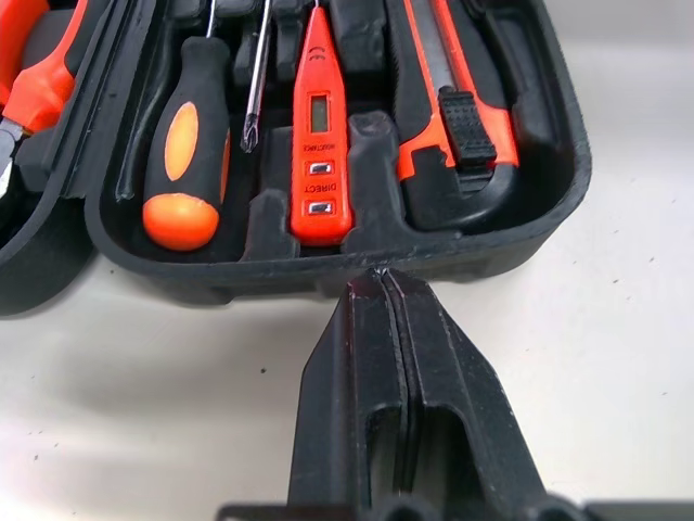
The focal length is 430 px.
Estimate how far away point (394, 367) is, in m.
0.064
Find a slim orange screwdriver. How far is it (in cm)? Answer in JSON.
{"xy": [187, 173], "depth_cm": 13.2}
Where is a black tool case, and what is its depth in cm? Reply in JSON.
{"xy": [88, 165], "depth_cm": 13.1}
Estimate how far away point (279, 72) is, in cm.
15.6
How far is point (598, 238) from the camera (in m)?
0.131
